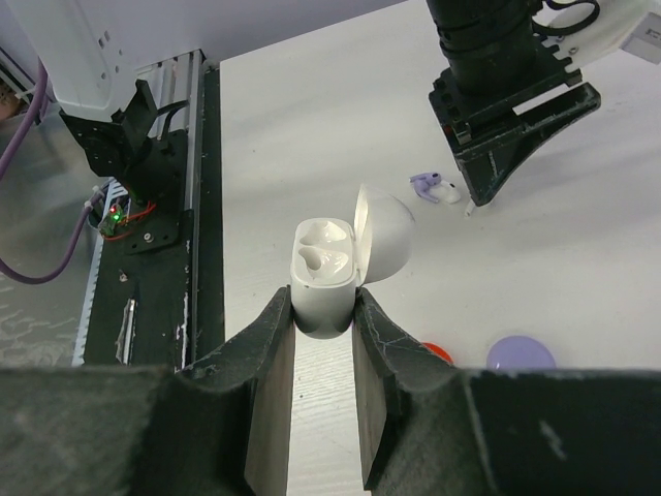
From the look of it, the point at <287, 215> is 45.2 cm from the camera.
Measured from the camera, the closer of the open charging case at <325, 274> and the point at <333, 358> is the open charging case at <325, 274>.
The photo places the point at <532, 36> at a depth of 25.4 cm.
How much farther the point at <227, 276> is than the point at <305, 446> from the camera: 10.6 cm.
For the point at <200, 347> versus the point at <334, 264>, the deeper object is the point at <200, 347>.
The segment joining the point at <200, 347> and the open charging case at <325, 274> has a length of 31.2 cm.
